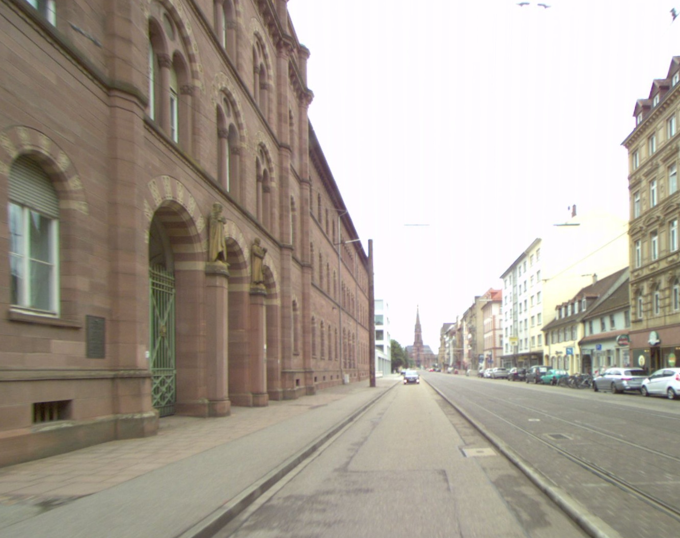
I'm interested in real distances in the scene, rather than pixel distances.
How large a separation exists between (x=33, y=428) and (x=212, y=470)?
362 centimetres

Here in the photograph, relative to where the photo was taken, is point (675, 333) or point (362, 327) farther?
point (362, 327)

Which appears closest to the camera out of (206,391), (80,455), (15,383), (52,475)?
(52,475)

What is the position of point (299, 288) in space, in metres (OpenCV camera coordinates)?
(-2.04, 1.20, 26.43)

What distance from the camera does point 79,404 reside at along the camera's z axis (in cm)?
909

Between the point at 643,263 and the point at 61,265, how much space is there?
34172 millimetres

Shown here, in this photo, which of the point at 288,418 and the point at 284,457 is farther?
the point at 288,418

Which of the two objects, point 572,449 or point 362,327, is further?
point 362,327

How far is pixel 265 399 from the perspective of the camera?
17.9 m

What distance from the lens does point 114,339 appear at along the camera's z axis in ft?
33.7

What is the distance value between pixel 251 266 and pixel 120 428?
32.7 feet

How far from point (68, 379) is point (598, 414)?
1334cm

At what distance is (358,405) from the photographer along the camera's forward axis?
19.3 m

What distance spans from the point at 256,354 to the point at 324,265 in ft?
65.0

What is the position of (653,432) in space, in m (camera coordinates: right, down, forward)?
(6.87, 3.44, 8.76)

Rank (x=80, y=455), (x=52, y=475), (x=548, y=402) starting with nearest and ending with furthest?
1. (x=52, y=475)
2. (x=80, y=455)
3. (x=548, y=402)

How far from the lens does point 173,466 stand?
7679mm

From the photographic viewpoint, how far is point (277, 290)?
22465 mm

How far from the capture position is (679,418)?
10.8 meters

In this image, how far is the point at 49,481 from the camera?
686cm

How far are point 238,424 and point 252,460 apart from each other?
587 centimetres

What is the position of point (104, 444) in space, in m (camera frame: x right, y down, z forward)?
(-4.57, 3.47, 9.40)

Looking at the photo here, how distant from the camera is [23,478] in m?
7.13
